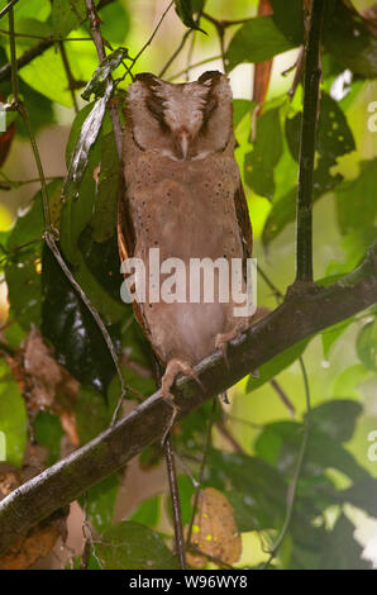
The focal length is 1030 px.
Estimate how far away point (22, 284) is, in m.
0.81
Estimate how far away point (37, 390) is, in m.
0.83
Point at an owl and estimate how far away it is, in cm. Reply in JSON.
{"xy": [184, 208], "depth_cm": 74.1}
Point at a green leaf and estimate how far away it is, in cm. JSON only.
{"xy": [74, 329], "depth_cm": 77.0}
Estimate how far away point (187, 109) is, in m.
0.71
